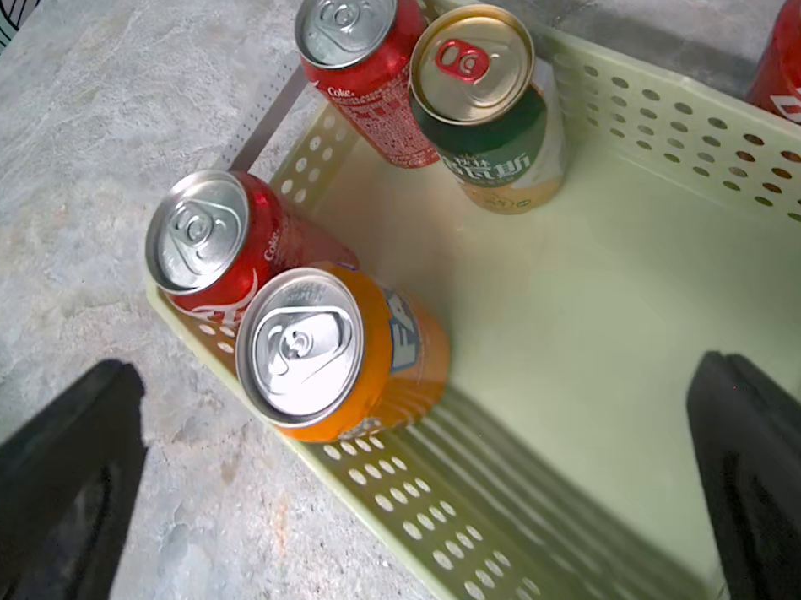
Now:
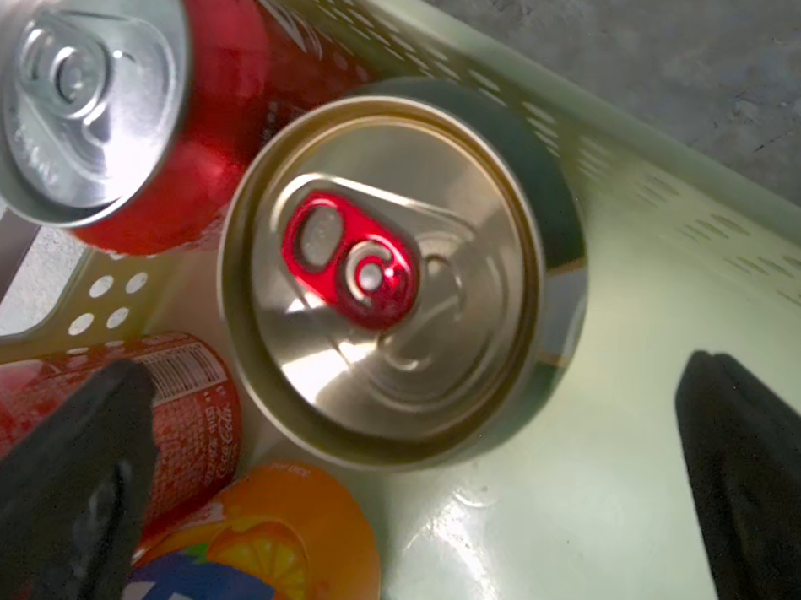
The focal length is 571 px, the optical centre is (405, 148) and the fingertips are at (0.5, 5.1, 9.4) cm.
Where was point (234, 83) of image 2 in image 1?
[406, 27]
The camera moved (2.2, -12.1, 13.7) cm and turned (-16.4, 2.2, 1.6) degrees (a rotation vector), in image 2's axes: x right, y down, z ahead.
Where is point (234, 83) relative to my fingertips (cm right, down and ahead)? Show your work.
Match in image 1: (406, 27)
Lens distortion: small
Without the rotation = (406, 27) rotated by (16.4, -2.2, -1.6) degrees = (377, -160)
Shift in y = -160 - 83 = -243 px
Pixels from centre = -160 - 148 = -308 px
Depth = (focal length * move down - pixels from centre * move ahead) / shift = (571 * (-12.1) - (-308) * 13.7) / (-243) = (-6909.1 - (-4219.6)) / (-243) = -2689.5 / (-243) = 11.1 cm
Right of the camera = (x - centre x) * depth / focal length = (234 - 405) * 11.1 / 571 = -3.3 cm
Down from the camera = (y - centre y) * depth / focal length = (83 - 148) * 11.1 / 571 = -1.3 cm
Offset = (right, down, depth) - fingertips = (-3.3, -1.3, 11.1) - (0.5, 5.1, 9.4) = (-3.8, -6.4, 1.7) cm
Between the fingers? no
